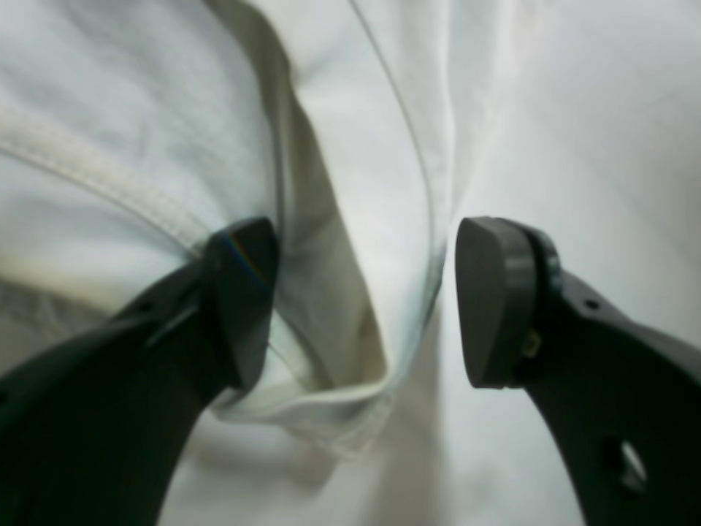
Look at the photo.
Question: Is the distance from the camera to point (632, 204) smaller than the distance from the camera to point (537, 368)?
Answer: No

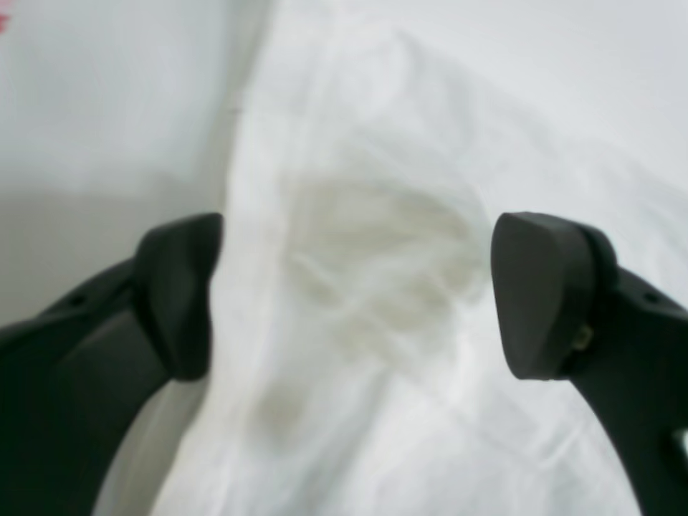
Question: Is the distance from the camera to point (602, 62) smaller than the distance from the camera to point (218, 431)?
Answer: No

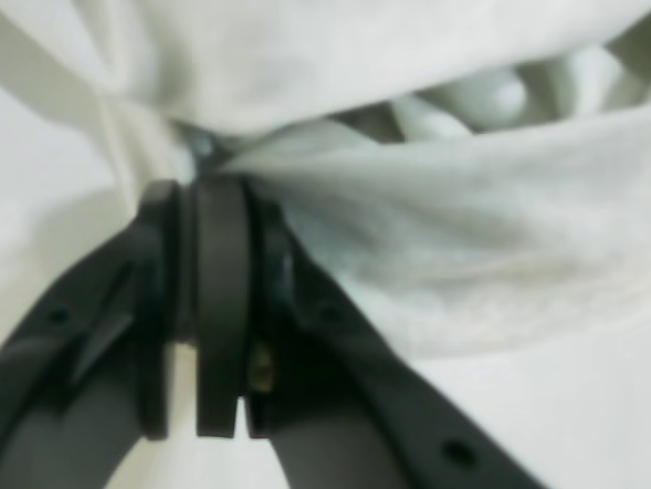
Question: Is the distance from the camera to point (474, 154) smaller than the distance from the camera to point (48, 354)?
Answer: No

